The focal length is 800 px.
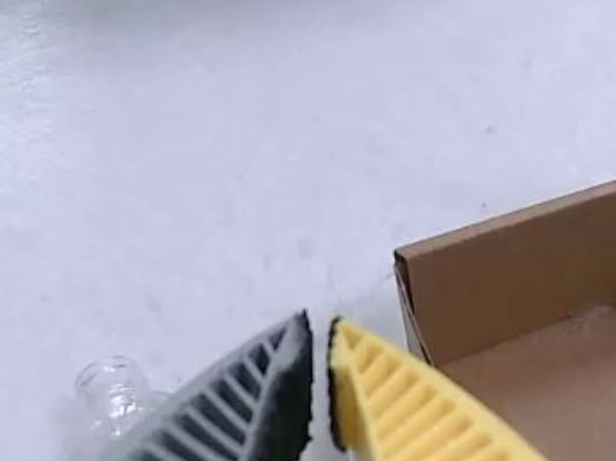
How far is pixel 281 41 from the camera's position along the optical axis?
1.177ft

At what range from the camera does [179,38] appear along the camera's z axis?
370 millimetres

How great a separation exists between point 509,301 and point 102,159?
0.577 feet

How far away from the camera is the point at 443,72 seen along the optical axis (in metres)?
0.329

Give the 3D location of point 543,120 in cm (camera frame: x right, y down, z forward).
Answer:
(9.0, -4.2, 30.2)

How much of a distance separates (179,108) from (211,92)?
15 mm

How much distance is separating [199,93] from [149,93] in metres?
0.022

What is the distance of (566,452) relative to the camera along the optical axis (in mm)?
210

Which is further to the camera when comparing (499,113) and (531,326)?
(499,113)

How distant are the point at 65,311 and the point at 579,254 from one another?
165 millimetres

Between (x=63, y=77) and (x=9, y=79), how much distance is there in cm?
2.5

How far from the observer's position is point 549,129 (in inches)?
11.75

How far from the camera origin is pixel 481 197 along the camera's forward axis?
280 mm

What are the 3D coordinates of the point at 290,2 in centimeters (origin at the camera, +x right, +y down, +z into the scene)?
(-0.8, -10.7, 37.8)

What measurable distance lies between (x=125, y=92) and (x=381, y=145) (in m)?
0.117

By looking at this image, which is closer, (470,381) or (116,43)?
(470,381)

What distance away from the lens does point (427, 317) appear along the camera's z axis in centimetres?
21.4

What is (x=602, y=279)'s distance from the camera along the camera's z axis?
8.84 inches

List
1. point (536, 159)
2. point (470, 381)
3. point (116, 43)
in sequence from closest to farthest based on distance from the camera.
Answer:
point (470, 381) → point (536, 159) → point (116, 43)

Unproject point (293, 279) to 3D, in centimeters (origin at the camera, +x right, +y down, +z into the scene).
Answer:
(-0.5, 1.6, 26.7)

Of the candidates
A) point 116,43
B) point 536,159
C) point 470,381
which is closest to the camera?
point 470,381

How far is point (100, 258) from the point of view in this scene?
0.286 m

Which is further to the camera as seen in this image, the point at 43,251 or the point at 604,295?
the point at 43,251
